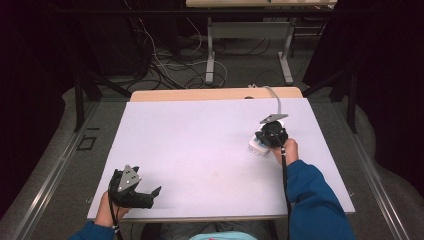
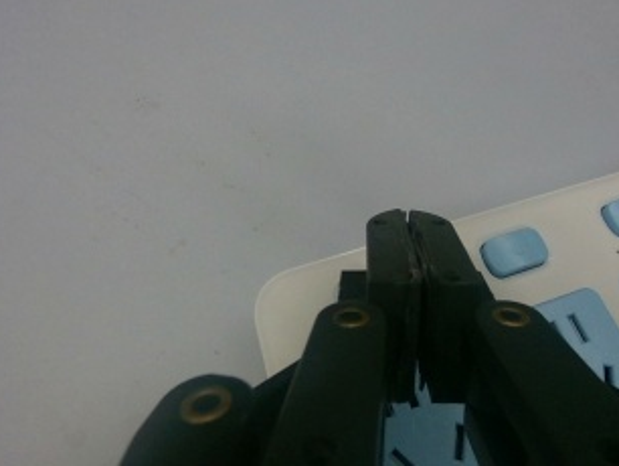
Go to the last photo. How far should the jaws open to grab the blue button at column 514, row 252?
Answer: 12 mm
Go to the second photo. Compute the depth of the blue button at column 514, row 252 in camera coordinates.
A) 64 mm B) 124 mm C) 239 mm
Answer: B)
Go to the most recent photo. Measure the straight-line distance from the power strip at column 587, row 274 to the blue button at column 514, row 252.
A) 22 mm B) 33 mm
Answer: A)
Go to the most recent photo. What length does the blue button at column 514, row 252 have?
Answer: 18 mm
